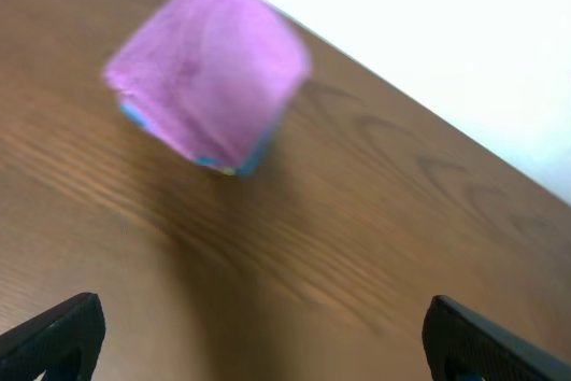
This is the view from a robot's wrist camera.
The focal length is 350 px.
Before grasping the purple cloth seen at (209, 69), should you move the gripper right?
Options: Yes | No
No
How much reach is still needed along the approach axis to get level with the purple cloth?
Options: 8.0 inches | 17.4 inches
8.0 inches
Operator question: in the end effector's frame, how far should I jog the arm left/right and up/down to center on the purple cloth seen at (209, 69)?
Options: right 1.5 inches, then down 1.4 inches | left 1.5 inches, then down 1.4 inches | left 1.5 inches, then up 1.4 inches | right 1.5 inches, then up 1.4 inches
left 1.5 inches, then up 1.4 inches
